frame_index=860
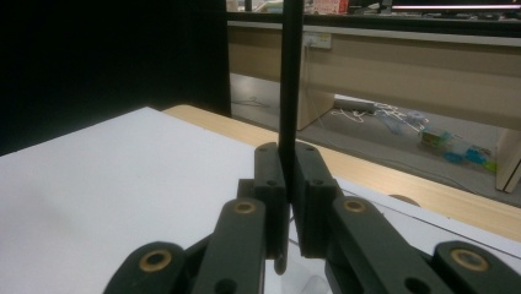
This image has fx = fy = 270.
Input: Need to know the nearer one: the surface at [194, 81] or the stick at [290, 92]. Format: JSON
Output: {"value": "stick at [290, 92]"}
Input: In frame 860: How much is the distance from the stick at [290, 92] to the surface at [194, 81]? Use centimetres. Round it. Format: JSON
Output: {"value_cm": 119}
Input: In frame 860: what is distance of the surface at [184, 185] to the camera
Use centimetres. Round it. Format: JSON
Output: {"value_cm": 36}
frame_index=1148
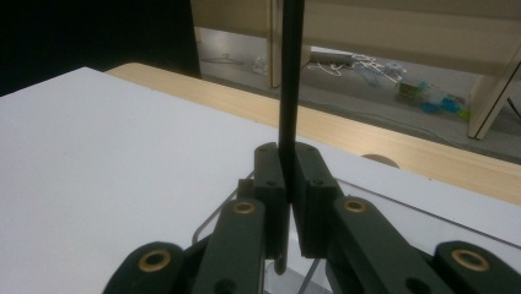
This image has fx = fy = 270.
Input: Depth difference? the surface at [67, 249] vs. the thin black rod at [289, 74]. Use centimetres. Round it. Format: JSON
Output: {"value_cm": 13}
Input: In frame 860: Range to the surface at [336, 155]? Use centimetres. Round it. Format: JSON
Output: {"value_cm": 45}
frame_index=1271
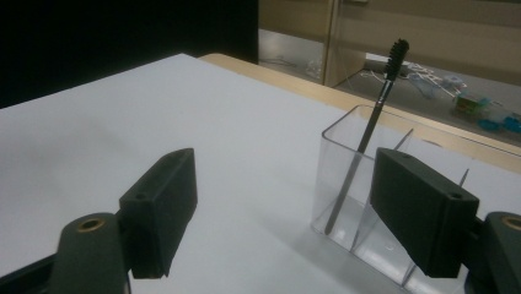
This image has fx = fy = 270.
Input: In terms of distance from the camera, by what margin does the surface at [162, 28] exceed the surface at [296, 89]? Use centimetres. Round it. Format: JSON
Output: {"value_cm": 45}
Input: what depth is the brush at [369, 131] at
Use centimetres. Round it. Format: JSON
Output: {"value_cm": 20}
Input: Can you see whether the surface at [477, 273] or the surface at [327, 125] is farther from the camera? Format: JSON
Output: {"value": "surface at [327, 125]"}
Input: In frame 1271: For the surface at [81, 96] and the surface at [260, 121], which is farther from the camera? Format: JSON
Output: {"value": "surface at [81, 96]"}
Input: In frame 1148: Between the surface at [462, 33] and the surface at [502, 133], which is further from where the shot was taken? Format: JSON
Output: {"value": "surface at [502, 133]"}
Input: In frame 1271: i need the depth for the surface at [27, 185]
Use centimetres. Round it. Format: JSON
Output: {"value_cm": 29}
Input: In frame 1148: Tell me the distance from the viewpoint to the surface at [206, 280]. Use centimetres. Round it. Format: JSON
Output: {"value_cm": 5}
